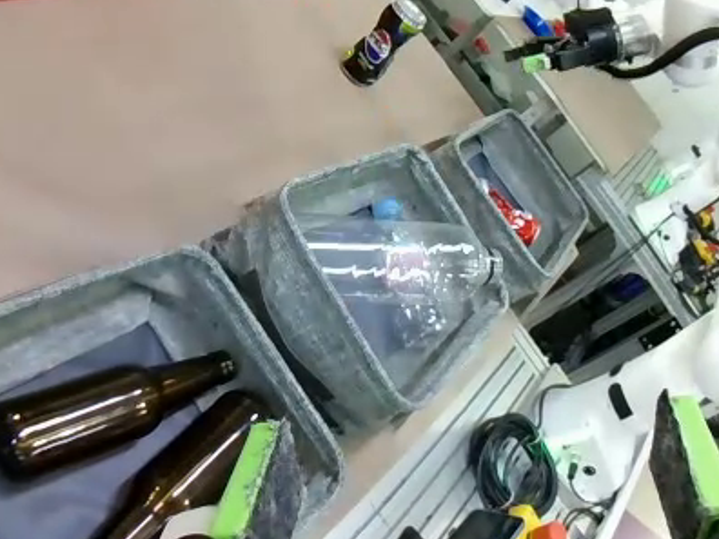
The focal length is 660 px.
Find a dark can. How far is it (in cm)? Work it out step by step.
Position in the image: (365, 62)
Edge pixels: (349, 79), (415, 6)
Span in the image = √((415 - 349)² + (79 - 6)²) = 98 px
True span ≈ 14.3 cm
Distance from the camera = focal length · true span / span in the image = 660 · 14.3 / 98 = 96.3 cm
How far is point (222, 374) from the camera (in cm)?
49.0
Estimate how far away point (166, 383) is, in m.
0.45
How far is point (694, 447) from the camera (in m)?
0.11
